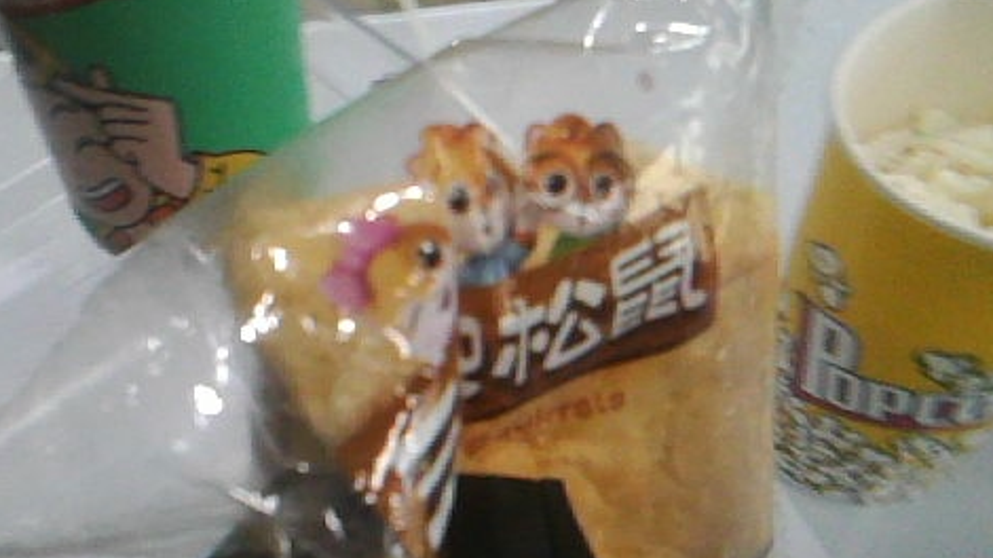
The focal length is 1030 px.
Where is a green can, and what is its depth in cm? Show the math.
Location: (146, 24)
Edges: (14, 55), (298, 25)
Size in pixels = √((298 - 14)² + (55 - 25)²) = 286 px
Real size ≈ 6.0 cm
Depth = focal length × real size / size in pixels = 1030 × 6.0 / 286 = 21.6 cm
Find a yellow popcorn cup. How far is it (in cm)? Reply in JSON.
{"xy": [934, 258], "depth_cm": 29.8}
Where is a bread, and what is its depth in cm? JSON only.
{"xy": [588, 383], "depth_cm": 12.2}
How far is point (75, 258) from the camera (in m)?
0.529
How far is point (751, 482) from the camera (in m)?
0.142
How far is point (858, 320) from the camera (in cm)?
34.0
